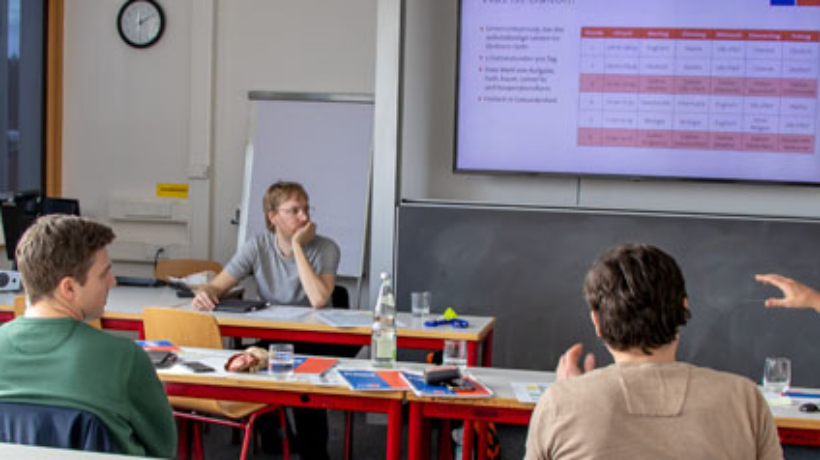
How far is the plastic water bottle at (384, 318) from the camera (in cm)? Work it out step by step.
Endpoints: (384, 272), (384, 364)
Real size ≈ 33.3 cm
Apparent size = 364 − 272 = 92 px
Focal length ≈ 1160 px
Distance from the camera = focal length × real size / apparent size = 1160 × 33.3 / 92 = 419.9 cm
